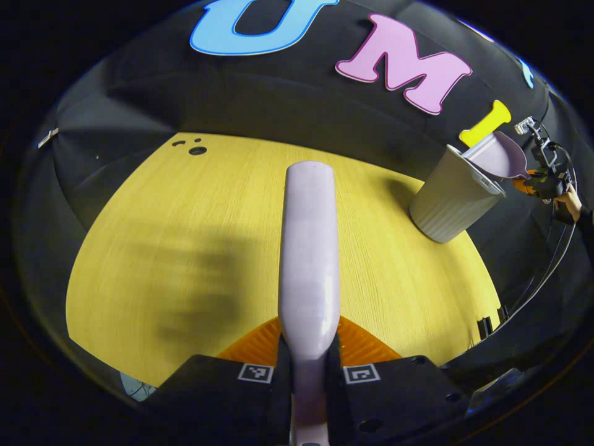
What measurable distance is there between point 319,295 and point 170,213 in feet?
1.201

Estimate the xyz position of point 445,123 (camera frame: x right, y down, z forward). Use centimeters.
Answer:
(49.3, -38.8, 44.5)

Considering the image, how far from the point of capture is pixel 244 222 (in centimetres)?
37.3

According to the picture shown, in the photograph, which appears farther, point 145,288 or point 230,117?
point 230,117

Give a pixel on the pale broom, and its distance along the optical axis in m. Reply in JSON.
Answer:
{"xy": [310, 248], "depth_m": 0.120}

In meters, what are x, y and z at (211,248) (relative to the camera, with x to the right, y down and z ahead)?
(-0.149, 0.048, 0.317)

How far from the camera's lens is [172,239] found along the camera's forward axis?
30.7 cm

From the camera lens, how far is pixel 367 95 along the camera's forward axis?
1.442 ft

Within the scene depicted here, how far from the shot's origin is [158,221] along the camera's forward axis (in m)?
0.323

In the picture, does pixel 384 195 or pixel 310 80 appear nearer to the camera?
pixel 310 80

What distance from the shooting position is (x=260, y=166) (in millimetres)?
513

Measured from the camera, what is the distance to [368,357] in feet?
0.250

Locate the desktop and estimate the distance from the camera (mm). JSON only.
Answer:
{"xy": [158, 248], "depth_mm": 287}

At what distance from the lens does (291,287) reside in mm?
109

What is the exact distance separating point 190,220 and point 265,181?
0.212 metres

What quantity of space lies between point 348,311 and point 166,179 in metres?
0.513

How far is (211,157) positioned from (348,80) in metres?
0.461

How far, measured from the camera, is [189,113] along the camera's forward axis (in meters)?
0.490

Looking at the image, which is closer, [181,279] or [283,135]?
[181,279]
